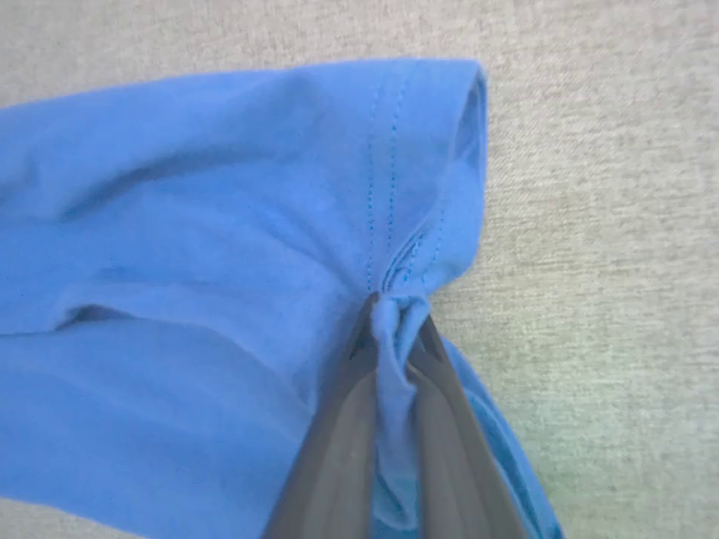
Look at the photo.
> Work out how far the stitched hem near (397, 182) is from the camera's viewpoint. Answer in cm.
9.1 centimetres or so.
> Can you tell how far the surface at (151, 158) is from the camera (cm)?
It's roughly 10.6 centimetres from the lens.
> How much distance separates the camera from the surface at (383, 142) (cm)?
Estimated at 9.0 centimetres.
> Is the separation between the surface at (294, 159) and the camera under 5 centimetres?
nope
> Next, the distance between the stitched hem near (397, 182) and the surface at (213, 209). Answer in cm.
It's about 5.4 centimetres.
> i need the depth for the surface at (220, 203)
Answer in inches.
Roughly 4.2 inches.
